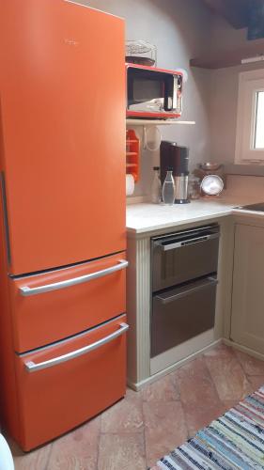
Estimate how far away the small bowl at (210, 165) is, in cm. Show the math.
Endpoints: (199, 166), (221, 166)
Real span ≈ 16.4 cm
Apparent span = 221 - 199 = 22 px
Focal length ≈ 380 px
Distance = focal length × real span / apparent span = 380 × 16.4 / 22 = 283.3 cm
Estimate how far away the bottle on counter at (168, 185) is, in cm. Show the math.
Endpoints: (168, 170), (168, 204)
Real span ≈ 22.4 cm
Apparent span = 204 - 170 = 34 px
Distance = focal length × real span / apparent span = 380 × 22.4 / 34 = 250.4 cm
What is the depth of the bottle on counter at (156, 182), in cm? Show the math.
Endpoints: (157, 166), (156, 203)
Real span ≈ 24.8 cm
Apparent span = √((157 - 156)² + (203 - 166)²) = 37 px
Distance = focal length × real span / apparent span = 380 × 24.8 / 37 = 254.7 cm
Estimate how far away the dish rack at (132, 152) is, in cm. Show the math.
Endpoints: (134, 130), (134, 180)
Real span ≈ 31.4 cm
Apparent span = 180 - 130 = 50 px
Distance = focal length × real span / apparent span = 380 × 31.4 / 50 = 238.6 cm
